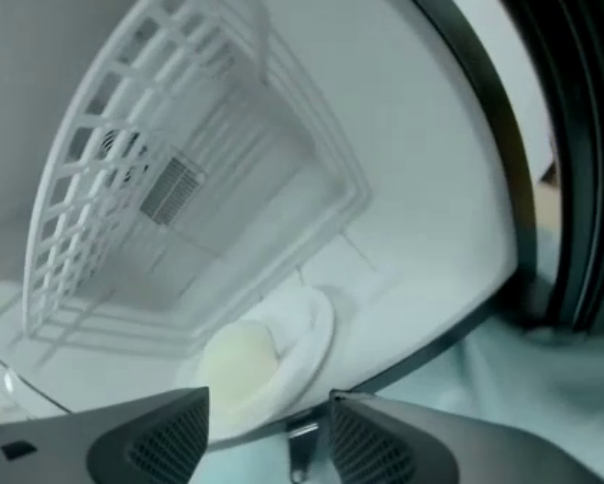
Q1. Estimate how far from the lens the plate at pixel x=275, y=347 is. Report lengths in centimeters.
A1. 16.3 centimeters

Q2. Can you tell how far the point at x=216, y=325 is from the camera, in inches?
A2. 11.0 inches

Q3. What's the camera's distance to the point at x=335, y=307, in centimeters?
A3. 15.4 centimeters

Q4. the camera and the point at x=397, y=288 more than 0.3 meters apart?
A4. no

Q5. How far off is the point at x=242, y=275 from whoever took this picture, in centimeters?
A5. 28.7 centimeters

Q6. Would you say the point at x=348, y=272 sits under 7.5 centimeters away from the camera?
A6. no

